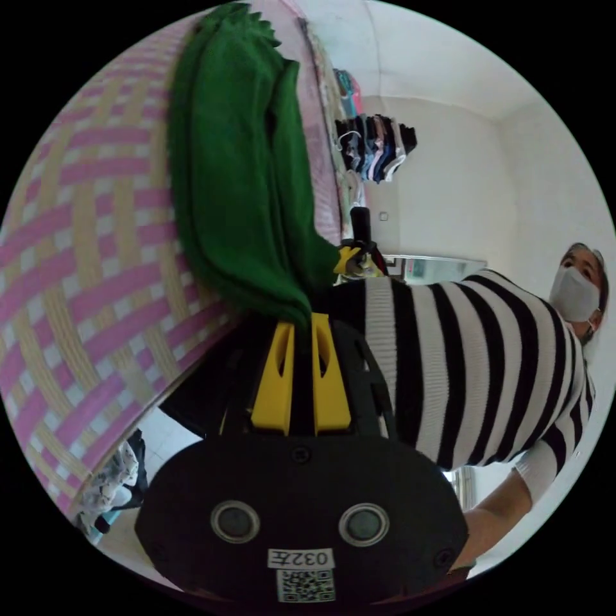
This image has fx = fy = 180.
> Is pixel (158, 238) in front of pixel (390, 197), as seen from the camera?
Yes
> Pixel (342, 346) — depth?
About 9.3 centimetres
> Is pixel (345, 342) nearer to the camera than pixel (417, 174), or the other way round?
Pixel (345, 342)
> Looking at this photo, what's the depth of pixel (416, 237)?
About 158.7 centimetres
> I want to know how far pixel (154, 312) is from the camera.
About 8.5 centimetres
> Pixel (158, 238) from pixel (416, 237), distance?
About 207.9 centimetres
